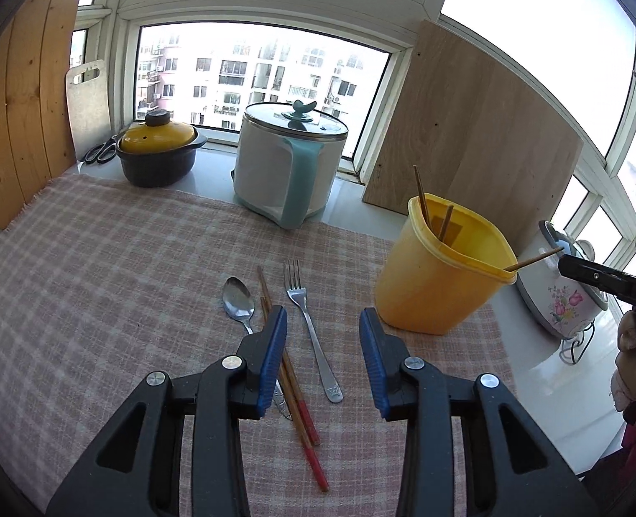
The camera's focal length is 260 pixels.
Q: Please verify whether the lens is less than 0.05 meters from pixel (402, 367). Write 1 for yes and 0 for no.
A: 0
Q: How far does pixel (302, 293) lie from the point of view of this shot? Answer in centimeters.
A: Approx. 31.4 centimeters.
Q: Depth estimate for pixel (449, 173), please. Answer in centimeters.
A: Approx. 47.0 centimeters.
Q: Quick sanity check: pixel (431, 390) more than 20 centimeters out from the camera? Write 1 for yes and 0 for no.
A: 0
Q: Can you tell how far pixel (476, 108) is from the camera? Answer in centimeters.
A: Approx. 38.1 centimeters.
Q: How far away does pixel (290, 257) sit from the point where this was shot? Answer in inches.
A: Approx. 13.9 inches.
